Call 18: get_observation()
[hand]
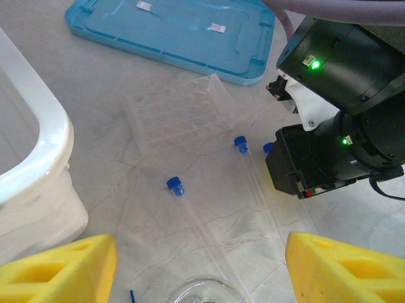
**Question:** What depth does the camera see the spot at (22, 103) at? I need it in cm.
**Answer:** 13.7

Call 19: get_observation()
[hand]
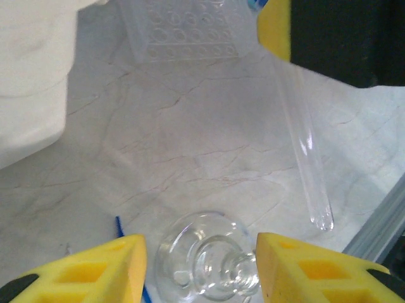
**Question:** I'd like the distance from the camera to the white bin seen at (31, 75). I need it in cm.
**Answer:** 8.9

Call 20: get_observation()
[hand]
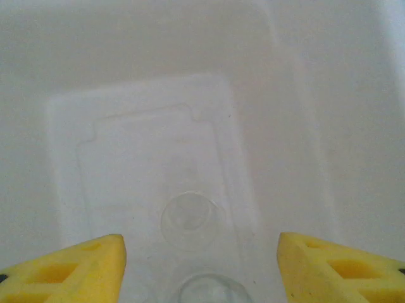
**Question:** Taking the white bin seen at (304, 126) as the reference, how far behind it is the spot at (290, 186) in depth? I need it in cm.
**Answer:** 3.0

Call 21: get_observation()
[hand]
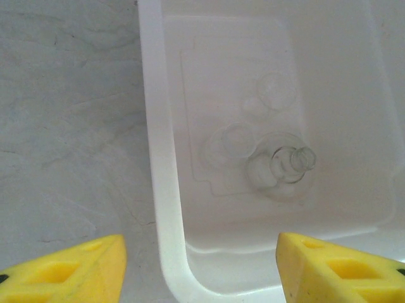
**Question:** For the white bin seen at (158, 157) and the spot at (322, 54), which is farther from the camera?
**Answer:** spot at (322, 54)

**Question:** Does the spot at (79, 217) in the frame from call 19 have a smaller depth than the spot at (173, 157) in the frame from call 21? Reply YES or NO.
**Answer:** NO

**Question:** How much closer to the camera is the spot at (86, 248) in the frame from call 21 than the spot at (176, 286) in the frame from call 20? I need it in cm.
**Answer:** 15.9

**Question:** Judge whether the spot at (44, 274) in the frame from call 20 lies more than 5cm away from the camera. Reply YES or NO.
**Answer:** YES

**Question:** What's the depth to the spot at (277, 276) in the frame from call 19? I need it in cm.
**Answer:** 7.0

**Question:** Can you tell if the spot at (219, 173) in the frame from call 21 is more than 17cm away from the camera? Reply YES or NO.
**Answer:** YES

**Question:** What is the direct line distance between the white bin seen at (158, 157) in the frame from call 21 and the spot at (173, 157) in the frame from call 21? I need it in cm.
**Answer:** 0.7

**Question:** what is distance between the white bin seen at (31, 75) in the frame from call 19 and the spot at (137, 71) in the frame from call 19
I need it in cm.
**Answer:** 15.9

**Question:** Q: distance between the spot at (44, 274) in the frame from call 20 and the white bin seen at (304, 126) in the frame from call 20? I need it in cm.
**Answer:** 14.0

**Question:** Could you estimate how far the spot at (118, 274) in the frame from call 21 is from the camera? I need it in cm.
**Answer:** 8.5

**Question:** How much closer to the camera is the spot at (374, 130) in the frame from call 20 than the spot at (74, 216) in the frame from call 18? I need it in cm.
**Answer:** 10.5

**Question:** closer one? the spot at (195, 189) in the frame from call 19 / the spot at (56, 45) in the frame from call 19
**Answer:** spot at (56, 45) in the frame from call 19

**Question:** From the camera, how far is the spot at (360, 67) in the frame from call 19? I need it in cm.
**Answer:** 9.3

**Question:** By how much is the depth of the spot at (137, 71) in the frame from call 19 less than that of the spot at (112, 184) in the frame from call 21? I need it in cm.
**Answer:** 4.1

